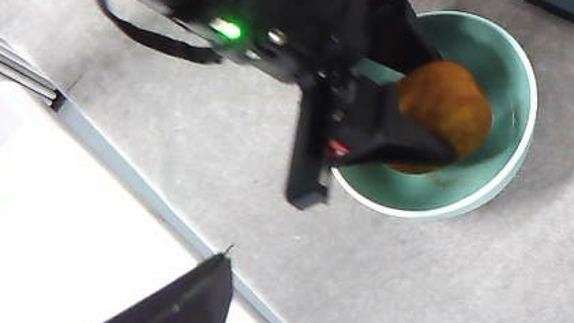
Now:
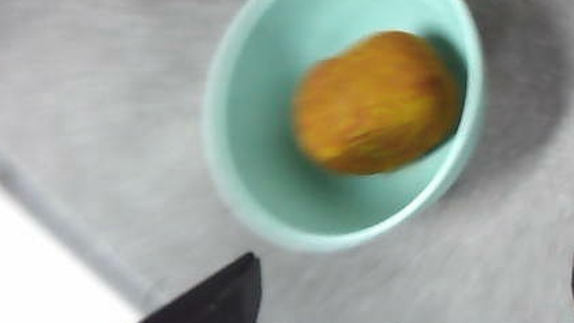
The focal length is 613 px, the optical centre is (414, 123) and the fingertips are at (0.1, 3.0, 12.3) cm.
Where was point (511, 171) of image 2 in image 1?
[536, 198]
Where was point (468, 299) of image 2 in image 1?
[489, 289]
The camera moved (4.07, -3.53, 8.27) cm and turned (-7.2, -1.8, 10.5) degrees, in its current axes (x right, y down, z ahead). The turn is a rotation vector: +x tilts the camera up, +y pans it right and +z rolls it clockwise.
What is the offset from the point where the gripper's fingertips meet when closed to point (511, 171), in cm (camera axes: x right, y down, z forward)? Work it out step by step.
Same point in image 1: (536, 198)
Lens distortion: small
Without the rotation = (536, 198) rotated by (7.2, 1.8, -10.5) degrees = (560, 96)
Parallax in y = 96 − 171 = -75 px
Pixels from centre = 96 − 123 = -27 px
Depth = (focal length × move down − pixels from centre × move ahead) ÷ parallax = (613 × (-3.53) − (-27) × 8.27) ÷ (-75) = (-2163.89 − (-223.29)) ÷ (-75) = -1940.6 ÷ (-75) = 25.9 cm
Right of the camera = (x − centre x) × depth ÷ focal length = (511 − 414) × 25.9 ÷ 613 = 4.1 cm
Down from the camera = (y − centre y) × depth ÷ focal length = (171 − 123) × 25.9 ÷ 613 = 2.0 cm
Offset = (right, down, depth) − fingertips = (4.1, 2.0, 25.9) − (0.1, 3.0, 12.3) = (4.0, -1.0, 13.6) cm
If I closed now, would that point be between the fingertips? no
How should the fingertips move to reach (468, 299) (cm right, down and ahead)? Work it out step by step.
Same point in image 1: (489, 289)
Lens distortion: small
Without the rotation = (489, 289) rotated by (7.2, 1.8, -10.5) degrees = (528, 192)
Parallax in y = 192 − 299 = -107 px
Pixels from centre = 192 − 123 = 69 px
Depth = (focal length × move down − pixels from centre × move ahead) ÷ parallax = (613 × (-3.53) − 69 × 8.27) ÷ (-107) = (-2163.89 − 570.63) ÷ (-107) = -2734.52 ÷ (-107) = 25.6 cm
Right of the camera = (x − centre x) × depth ÷ focal length = (468 − 414) × 25.6 ÷ 613 = 2.3 cm
Down from the camera = (y − centre y) × depth ÷ focal length = (299 − 123) × 25.6 ÷ 613 = 7.4 cm
Offset = (right, down, depth) − fingertips = (2.3, 7.4, 25.6) − (0.1, 3.0, 12.3) = (2.2, 4.4, 13.3) cm
If I closed now, would that point be between the fingertips? no
